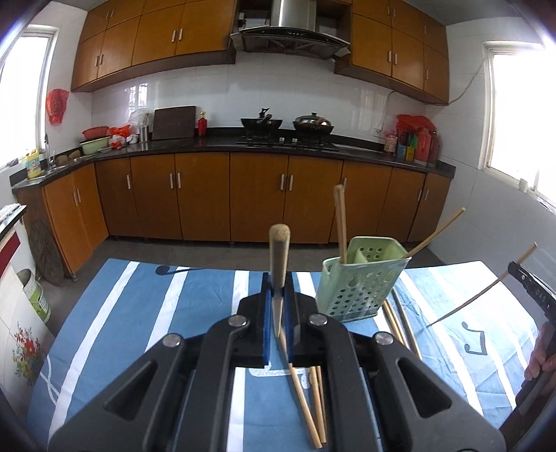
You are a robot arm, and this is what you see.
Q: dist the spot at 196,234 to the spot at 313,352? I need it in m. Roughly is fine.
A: 1.6 m
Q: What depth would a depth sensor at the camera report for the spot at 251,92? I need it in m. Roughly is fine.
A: 1.6 m
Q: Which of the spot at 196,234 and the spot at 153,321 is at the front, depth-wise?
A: The spot at 153,321
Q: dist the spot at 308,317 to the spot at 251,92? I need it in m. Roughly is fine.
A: 1.9 m
